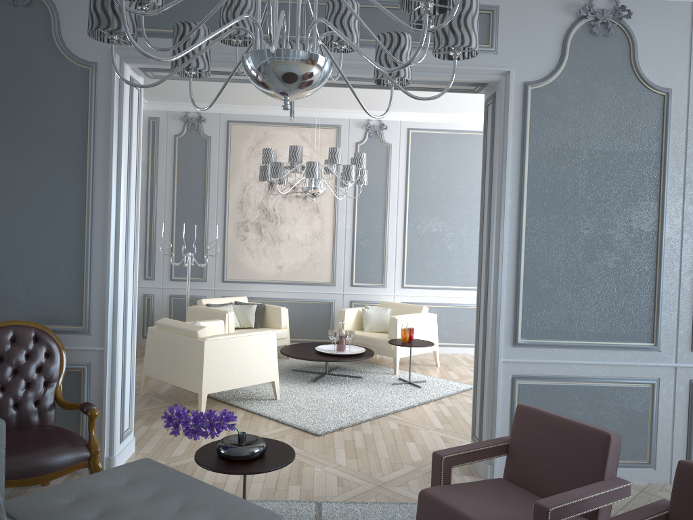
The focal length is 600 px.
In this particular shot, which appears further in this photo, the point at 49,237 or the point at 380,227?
the point at 380,227

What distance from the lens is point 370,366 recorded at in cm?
605

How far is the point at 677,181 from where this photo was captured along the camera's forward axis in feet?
10.8

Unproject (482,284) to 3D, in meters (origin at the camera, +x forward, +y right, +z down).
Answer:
(3.48, 0.79, 0.20)

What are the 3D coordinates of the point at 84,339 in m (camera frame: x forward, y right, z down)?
(3.20, -1.40, 0.48)

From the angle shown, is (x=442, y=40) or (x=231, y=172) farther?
(x=231, y=172)

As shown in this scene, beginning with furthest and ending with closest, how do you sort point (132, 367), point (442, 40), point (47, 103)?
point (132, 367) > point (47, 103) > point (442, 40)

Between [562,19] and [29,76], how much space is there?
286cm

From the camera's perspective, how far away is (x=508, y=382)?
330 cm

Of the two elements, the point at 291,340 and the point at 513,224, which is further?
the point at 291,340

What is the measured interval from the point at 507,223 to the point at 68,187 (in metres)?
2.36

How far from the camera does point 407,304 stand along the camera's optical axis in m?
6.39

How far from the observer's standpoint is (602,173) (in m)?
3.29

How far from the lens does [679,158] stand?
10.8 ft

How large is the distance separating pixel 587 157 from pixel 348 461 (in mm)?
2187

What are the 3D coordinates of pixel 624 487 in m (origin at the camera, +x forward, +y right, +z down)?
(2.12, 0.98, 0.84)

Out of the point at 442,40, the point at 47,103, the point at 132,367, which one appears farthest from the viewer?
the point at 132,367

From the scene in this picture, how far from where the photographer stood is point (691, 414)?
10.9 feet

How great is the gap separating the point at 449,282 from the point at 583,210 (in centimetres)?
370

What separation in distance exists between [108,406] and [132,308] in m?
0.55

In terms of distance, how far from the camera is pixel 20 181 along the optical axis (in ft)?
10.4

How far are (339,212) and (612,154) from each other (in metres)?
3.91

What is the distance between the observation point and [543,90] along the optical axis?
3267 mm
